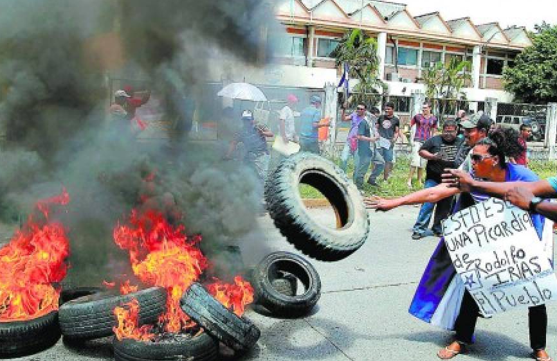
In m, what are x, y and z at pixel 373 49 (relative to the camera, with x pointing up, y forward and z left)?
(7.46, 32.01, -5.40)

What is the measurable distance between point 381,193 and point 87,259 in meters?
8.68

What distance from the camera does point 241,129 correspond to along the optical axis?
10.4 metres

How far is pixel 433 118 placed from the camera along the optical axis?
14833 mm

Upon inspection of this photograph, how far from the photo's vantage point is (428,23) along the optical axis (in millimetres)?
39333

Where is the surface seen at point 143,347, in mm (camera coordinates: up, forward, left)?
(-1218, 4156, 980)

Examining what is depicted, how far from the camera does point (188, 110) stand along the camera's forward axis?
728 cm

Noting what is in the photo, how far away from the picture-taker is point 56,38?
6703 mm

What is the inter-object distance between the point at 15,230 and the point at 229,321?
353 centimetres

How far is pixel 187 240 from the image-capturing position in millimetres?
5466

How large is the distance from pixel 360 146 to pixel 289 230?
29.0 ft

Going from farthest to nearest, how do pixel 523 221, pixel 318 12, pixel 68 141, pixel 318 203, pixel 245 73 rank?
pixel 318 12 > pixel 318 203 > pixel 245 73 > pixel 68 141 > pixel 523 221

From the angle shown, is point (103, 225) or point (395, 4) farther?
point (395, 4)

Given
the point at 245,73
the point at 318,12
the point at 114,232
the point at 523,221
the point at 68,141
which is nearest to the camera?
the point at 523,221

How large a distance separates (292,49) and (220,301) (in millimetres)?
31140

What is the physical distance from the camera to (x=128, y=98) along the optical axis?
715cm

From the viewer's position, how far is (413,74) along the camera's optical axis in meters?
39.5

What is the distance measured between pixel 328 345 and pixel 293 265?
1149 mm

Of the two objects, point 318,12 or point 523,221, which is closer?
point 523,221

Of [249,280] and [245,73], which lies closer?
[249,280]

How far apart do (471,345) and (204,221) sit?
9.12 ft

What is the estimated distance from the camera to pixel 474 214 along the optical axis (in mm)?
4619

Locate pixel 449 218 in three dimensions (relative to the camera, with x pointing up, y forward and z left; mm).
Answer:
(-314, 4750, -1436)
